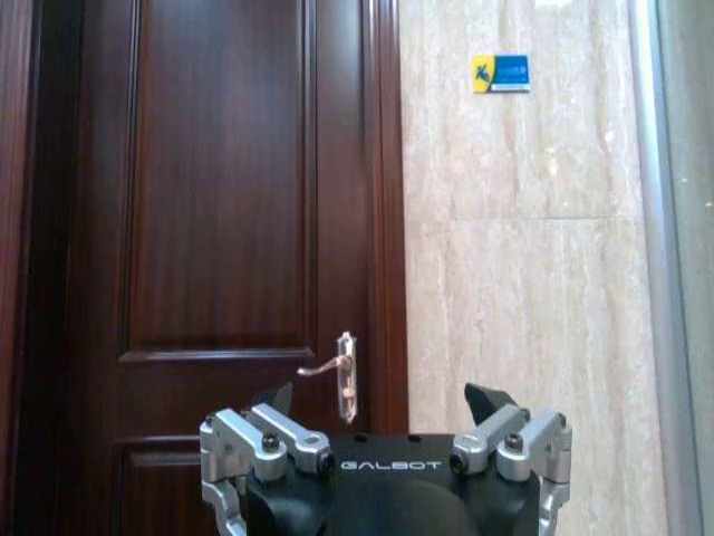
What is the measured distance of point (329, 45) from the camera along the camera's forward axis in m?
0.859

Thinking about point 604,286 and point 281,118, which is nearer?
point 604,286

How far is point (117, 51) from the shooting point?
849 mm

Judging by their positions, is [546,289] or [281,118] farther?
[281,118]

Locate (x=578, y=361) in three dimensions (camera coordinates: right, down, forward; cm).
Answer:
(42.4, 12.8, 69.9)

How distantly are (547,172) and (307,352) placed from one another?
0.579m

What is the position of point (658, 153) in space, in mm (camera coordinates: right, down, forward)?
(594, -179, 715)

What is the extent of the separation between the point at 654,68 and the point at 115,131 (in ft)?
3.858

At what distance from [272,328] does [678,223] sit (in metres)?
0.831

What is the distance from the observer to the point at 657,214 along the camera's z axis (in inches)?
28.00

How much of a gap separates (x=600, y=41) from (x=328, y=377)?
31.36 inches

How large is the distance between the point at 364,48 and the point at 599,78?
505mm

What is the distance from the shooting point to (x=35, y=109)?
0.733 m

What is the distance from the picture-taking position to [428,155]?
74.4cm

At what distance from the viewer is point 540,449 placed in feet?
0.454

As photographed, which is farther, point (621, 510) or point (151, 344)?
point (151, 344)

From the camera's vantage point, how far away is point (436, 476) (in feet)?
0.398

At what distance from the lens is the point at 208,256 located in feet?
2.671

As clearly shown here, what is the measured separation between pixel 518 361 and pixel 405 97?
46.0 centimetres

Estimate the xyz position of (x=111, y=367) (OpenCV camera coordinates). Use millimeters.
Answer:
(-549, 155, 787)

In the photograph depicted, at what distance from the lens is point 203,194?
827mm
